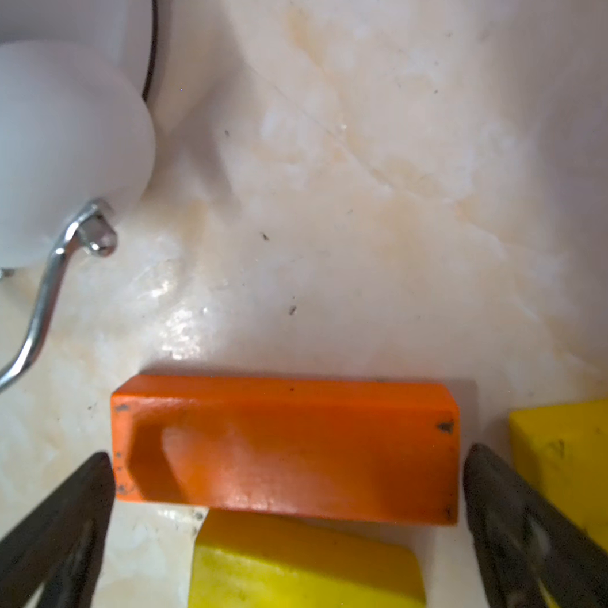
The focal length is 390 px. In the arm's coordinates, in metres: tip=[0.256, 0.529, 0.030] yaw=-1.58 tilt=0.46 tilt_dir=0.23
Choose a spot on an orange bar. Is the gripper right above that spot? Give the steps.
Orange bar: pixel (299, 447)
Going straight down, the gripper lands at: (284, 470)
Offset right in the picture ≈ 0.004 m
Offset up in the picture ≈ 0.006 m
Picture right, in the arm's axes = (cos(yaw), sin(yaw)) = (cos(-1.58), sin(-1.58)) = (-0.009, -1.000)
Picture up, in the arm's axes = (-sin(yaw), cos(yaw)) = (1.000, -0.009)
Move = offset right × picture right + offset up × picture up = 0.004 × (-0.009, -1.000) + 0.006 × (1.000, -0.009) = (0.006, -0.004) m
New position = tip + move = (0.256, 0.529) + (0.006, -0.004) = (0.262, 0.525) m
Distance to move = √(0.006² + (-0.004)²) = 0.007 m
Lined up (within 0.02 m)? 0.007 < 0.02, so yes
